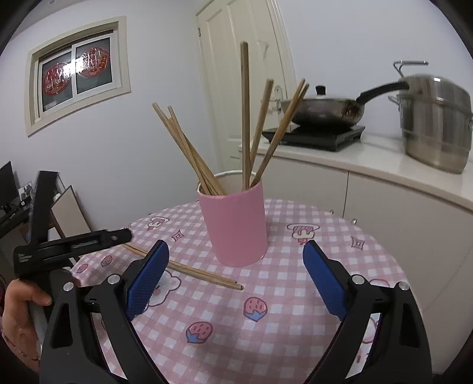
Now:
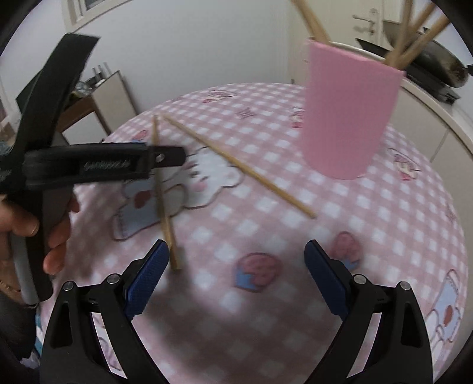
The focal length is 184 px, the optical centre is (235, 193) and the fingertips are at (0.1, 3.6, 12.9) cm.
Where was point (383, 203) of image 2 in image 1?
[281, 269]
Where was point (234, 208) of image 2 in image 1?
[178, 301]
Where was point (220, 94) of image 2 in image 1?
[158, 220]
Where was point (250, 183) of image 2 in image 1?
[186, 285]
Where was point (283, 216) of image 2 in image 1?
[208, 299]
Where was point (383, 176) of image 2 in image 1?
[281, 250]
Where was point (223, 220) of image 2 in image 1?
[174, 309]
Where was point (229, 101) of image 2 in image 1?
[165, 227]
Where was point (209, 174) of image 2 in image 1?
[160, 284]
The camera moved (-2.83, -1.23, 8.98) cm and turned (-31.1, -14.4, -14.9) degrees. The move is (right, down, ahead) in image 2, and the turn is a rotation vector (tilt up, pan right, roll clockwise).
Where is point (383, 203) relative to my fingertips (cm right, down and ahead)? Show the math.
Same point in image 1: (281, 269)
Lens distortion: too large to triangulate
Depth by eye: about 11.8 cm
Right of the camera: about 12.6 cm
Down from the camera: about 0.9 cm
Offset = (right, down, depth) - fingertips = (12.6, 0.9, 11.8) - (0.1, 3.6, 12.9) = (12.5, -2.7, -1.1) cm
Between the fingers? no
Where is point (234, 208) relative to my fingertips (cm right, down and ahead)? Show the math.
Same point in image 1: (178, 301)
Lens distortion: too large to triangulate
Depth by eye: about 13.4 cm
Right of the camera = (x - centre x) * depth / focal length = (234 - 235) * 13.4 / 184 = -0.1 cm
Down from the camera = (y - centre y) * depth / focal length = (208 - 193) * 13.4 / 184 = 1.1 cm
Offset = (right, down, depth) - fingertips = (-0.1, 1.1, 13.4) - (0.1, 3.6, 12.9) = (-0.2, -2.5, 0.5) cm
Between the fingers? no
